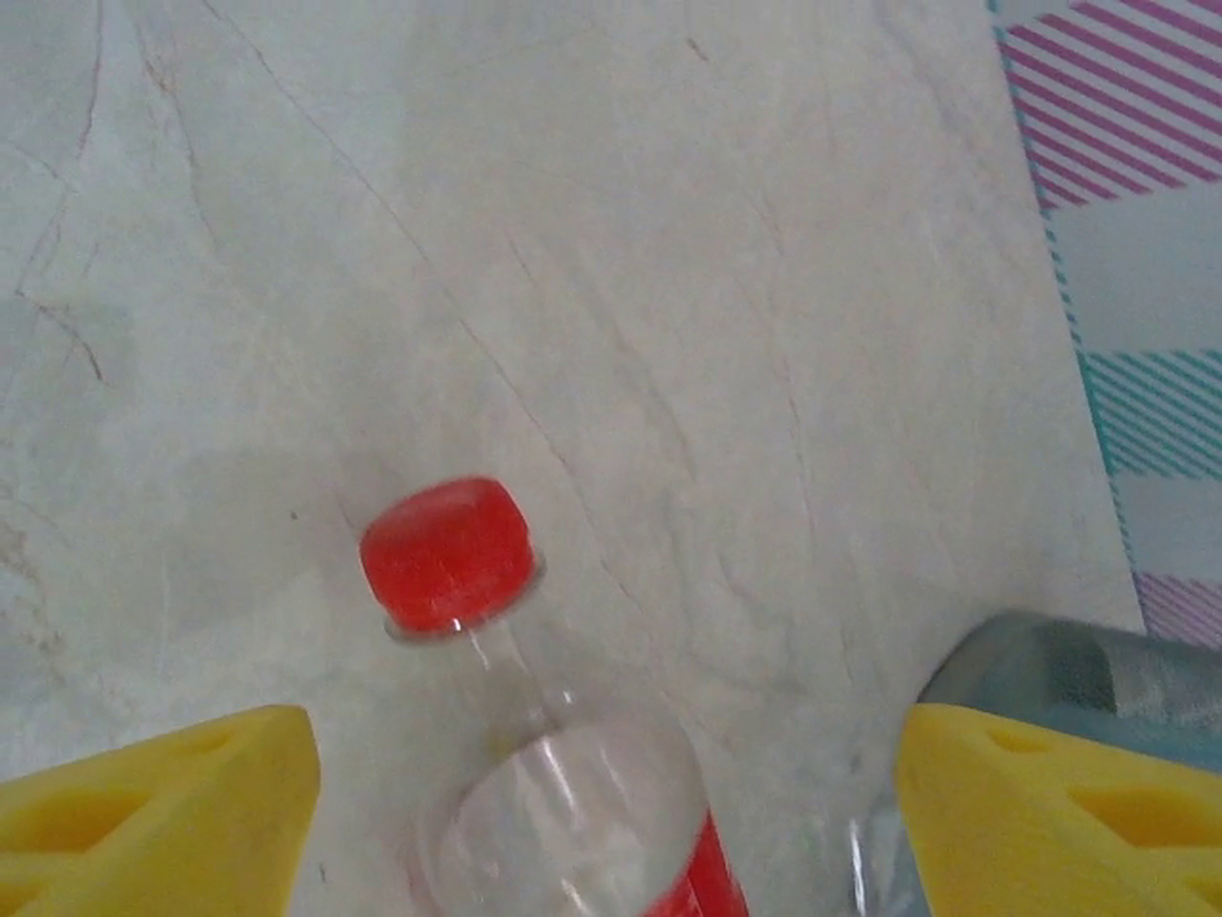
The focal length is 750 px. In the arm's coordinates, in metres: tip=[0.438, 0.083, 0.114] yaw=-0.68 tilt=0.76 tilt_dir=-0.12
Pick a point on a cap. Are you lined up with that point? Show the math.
Cap: pixel (447, 558)
Going straight down, the gripper lands at: (418, 640)
Gap right in the image ≈ 0.003 m
Gap up in the image ≈ 0.015 m
Image right, in the arm's axes = (cos(yaw), sin(yaw)) = (cos(-0.68), sin(-0.68)) = (0.778, -0.629)
Image up, in the arm's axes = (-sin(yaw), cos(yaw)) = (0.629, 0.778)
Move = gap right × image right + gap up × image up = 0.003 × (0.778, -0.629) + 0.015 × (0.629, 0.778) = (0.012, 0.010) m
Goal = tip + move = (0.438, 0.083) + (0.012, 0.010) = (0.450, 0.093) m
Distance to move = √(0.012² + 0.010²) = 0.016 m
Lined up (within 0.02 m)? 0.016 < 0.02, so yes
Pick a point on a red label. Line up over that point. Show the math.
Red label: pixel (707, 889)
Going straight down, the gripper lands at: (418, 640)
Gap right in the image ≈ 0.051 m
Gap up in the image ≈ -0.057 m
Image right, in the arm's axes = (cos(yaw), sin(yaw)) = (cos(-0.68), sin(-0.68)) = (0.778, -0.629)
Image up, in the arm's axes = (-sin(yaw), cos(yaw)) = (0.629, 0.778)
Move = gap right × image right + gap up × image up = 0.051 × (0.778, -0.629) + (-0.057) × (0.629, 0.778) = (0.004, -0.076) m
Goal = tip + move = (0.438, 0.083) + (0.004, -0.076) = (0.442, 0.007) m
Distance to move = √(0.004² + (-0.076)²) = 0.076 m
Already lined up (within 0.02 m)? 0.076 ≥ 0.02, so no
